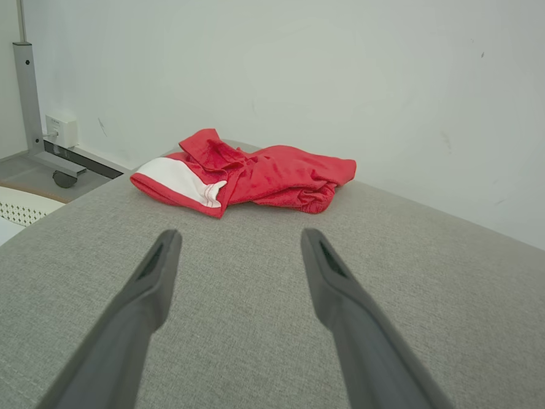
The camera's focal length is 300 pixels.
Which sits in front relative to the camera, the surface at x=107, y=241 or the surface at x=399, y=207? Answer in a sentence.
Between the surface at x=399, y=207 and the surface at x=107, y=241, the nearer to the camera turns out to be the surface at x=107, y=241.
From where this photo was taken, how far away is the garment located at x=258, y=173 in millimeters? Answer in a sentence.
The garment located at x=258, y=173 is at a depth of 346 mm.
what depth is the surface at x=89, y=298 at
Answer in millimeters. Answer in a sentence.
From the viewpoint of this photo, the surface at x=89, y=298 is 216 mm away.
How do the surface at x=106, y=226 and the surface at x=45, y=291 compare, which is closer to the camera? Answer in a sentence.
When the surface at x=106, y=226 and the surface at x=45, y=291 are compared by distance to the camera, the closer is the surface at x=45, y=291.
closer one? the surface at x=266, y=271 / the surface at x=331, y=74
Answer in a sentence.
Measured from the camera, the closer of the surface at x=266, y=271 and the surface at x=331, y=74 is the surface at x=266, y=271.
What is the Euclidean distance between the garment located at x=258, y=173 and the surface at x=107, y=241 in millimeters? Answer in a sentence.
Between the garment located at x=258, y=173 and the surface at x=107, y=241, the distance is 173 mm.
